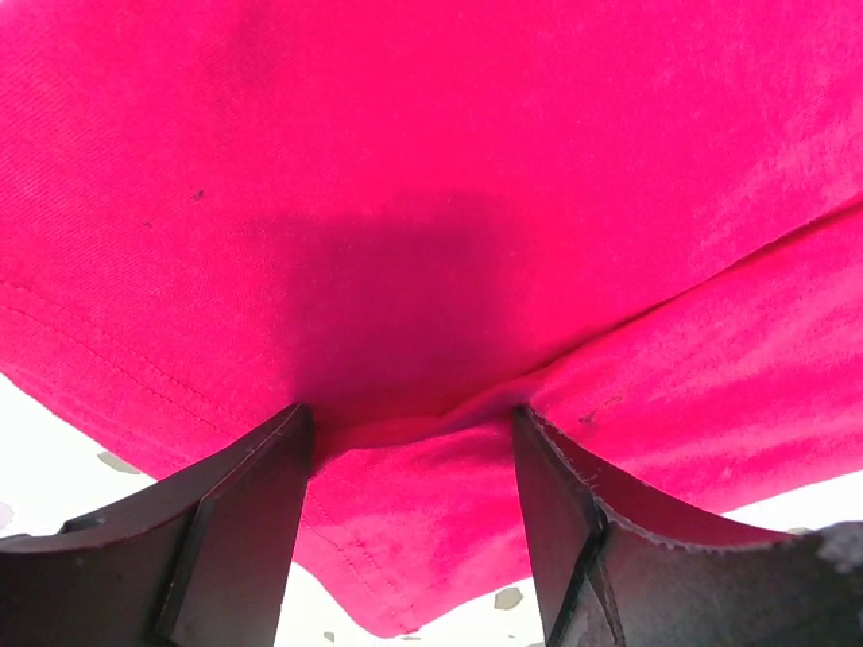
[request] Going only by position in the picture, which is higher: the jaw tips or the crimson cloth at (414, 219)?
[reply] The crimson cloth at (414, 219).
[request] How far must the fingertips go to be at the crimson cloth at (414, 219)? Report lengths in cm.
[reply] 5.8 cm.
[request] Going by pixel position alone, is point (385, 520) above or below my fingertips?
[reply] Below.
